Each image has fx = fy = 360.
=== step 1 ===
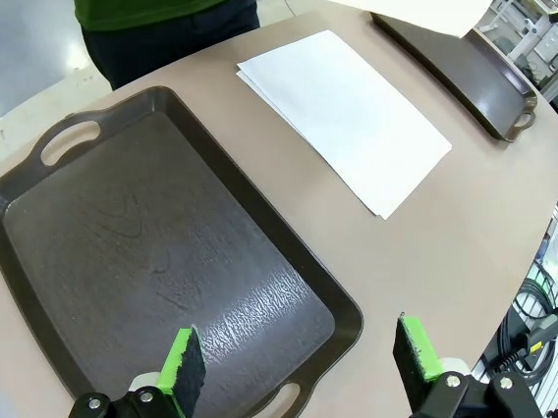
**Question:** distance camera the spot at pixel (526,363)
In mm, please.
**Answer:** Depth: 542 mm.

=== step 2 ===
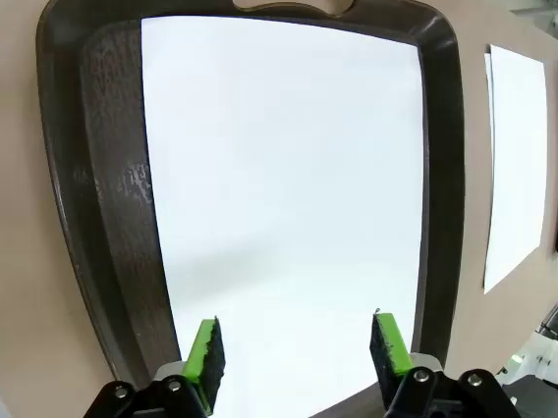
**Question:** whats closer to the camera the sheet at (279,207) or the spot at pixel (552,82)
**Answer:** The sheet at (279,207) is closer.

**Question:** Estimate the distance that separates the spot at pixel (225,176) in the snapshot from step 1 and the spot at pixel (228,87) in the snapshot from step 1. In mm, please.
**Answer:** Close to 153 mm.

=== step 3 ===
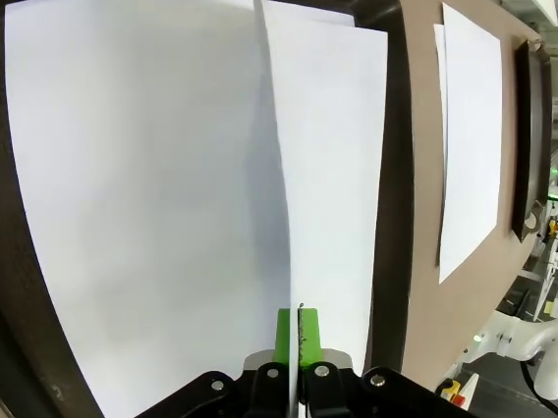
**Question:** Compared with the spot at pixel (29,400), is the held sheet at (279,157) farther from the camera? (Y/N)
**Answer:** Y.

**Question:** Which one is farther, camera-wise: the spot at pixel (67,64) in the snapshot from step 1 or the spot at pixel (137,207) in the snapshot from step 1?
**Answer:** That's the spot at pixel (67,64) in the snapshot from step 1.

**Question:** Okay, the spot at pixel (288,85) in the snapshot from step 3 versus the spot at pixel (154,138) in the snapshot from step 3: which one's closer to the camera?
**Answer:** The spot at pixel (154,138) in the snapshot from step 3, by the look of it.

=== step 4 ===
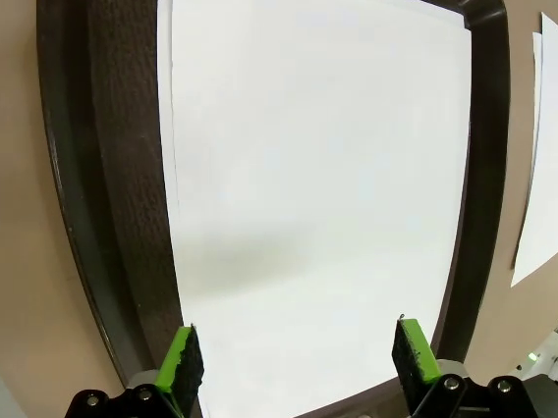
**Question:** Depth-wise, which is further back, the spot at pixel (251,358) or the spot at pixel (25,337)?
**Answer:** That's the spot at pixel (251,358).

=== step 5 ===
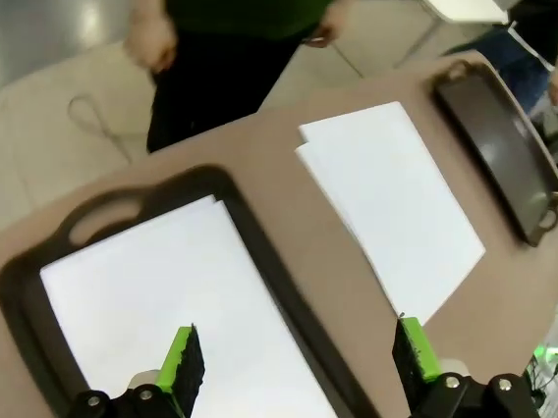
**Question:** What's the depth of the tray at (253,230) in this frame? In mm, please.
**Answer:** About 382 mm.

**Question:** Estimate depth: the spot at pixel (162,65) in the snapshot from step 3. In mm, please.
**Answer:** Somewhere near 146 mm.

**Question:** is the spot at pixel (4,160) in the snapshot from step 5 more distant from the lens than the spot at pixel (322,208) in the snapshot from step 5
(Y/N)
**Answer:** Y.

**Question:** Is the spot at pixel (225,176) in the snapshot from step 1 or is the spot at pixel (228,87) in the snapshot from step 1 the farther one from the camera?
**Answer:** The spot at pixel (228,87) in the snapshot from step 1 lies farther out.

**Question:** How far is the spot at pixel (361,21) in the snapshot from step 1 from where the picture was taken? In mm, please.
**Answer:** Estimated at 628 mm.

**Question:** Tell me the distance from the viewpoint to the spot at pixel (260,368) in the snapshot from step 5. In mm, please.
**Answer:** The depth is 350 mm.

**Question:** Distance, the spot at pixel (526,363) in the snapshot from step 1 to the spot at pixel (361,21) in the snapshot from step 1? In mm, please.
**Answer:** Just about 766 mm.

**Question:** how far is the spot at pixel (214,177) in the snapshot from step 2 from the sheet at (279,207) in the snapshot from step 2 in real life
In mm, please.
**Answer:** Best guess: 47 mm.

